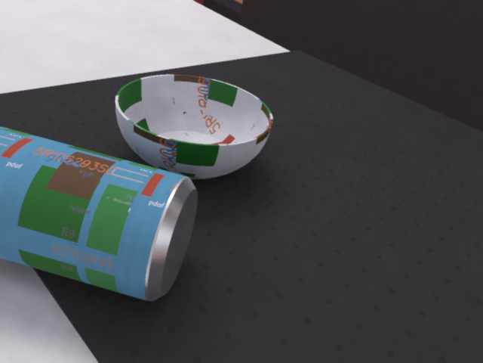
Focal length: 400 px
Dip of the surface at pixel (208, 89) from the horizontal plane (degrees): 83 degrees
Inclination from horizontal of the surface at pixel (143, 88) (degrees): 84 degrees
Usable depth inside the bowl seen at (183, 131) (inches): 1.3 inches
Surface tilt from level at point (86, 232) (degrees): 60 degrees
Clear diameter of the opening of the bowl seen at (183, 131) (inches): 3.7 inches
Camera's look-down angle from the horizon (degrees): 34 degrees
